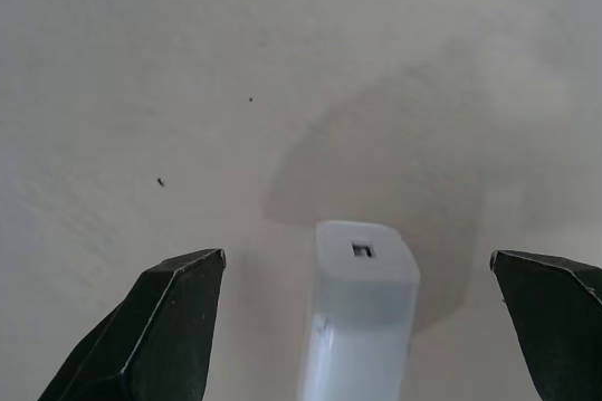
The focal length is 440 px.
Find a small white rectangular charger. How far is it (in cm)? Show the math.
Location: (356, 337)
Edge pixels: (311, 333), (407, 343)
Size in the image = √((407 - 311)² + (343 - 333)²) = 97 px
Real size ≈ 2.2 cm
Depth = focal length × real size / size in the image = 440 × 2.2 / 97 = 10.0 cm
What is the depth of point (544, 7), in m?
0.107
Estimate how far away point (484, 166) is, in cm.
11.8
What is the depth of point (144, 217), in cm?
11.7
